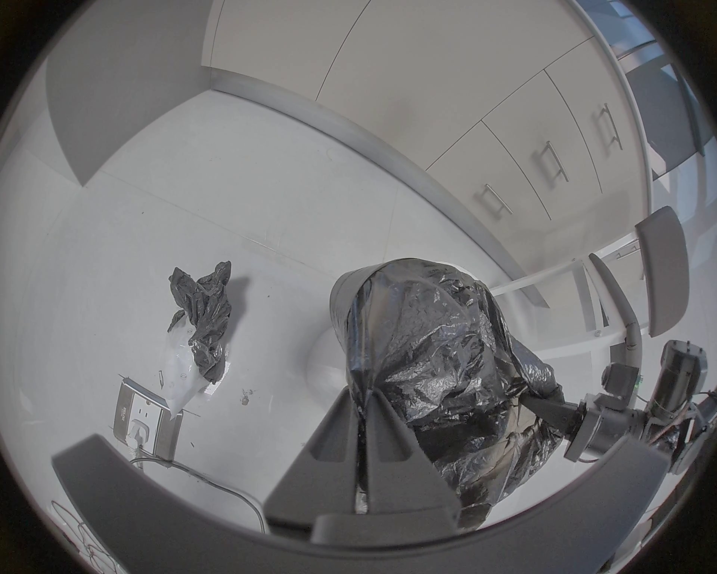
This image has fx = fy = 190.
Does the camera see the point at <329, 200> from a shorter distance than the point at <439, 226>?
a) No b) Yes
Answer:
b) Yes
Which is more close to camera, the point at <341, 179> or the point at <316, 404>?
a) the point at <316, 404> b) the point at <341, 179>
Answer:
a) the point at <316, 404>
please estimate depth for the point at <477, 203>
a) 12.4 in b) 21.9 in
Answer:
b) 21.9 in
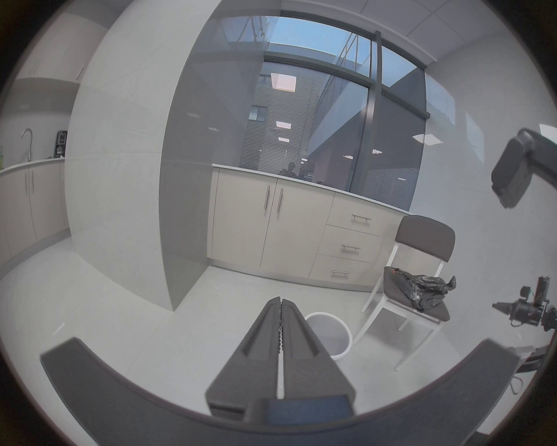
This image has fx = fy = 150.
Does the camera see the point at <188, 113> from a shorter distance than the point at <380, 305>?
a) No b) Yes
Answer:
b) Yes
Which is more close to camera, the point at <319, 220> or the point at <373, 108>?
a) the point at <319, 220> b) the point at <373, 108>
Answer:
a) the point at <319, 220>
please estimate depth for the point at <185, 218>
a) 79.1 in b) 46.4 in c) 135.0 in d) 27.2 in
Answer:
d) 27.2 in
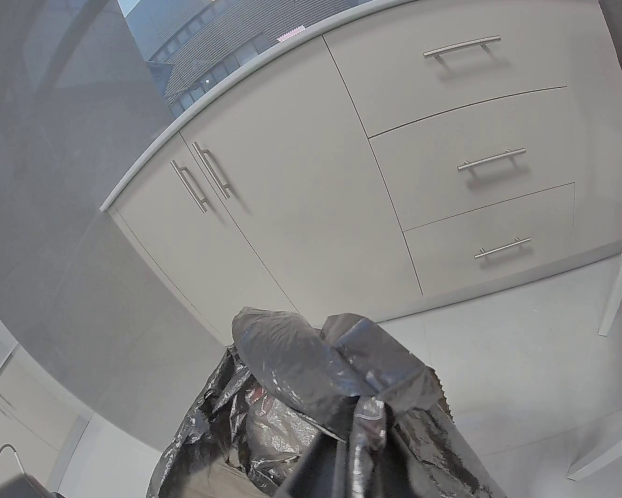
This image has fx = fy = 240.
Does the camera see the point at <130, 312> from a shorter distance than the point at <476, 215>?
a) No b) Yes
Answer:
a) No
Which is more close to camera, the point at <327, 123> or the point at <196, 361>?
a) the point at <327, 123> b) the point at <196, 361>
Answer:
a) the point at <327, 123>
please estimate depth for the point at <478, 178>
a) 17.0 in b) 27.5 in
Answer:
a) 17.0 in
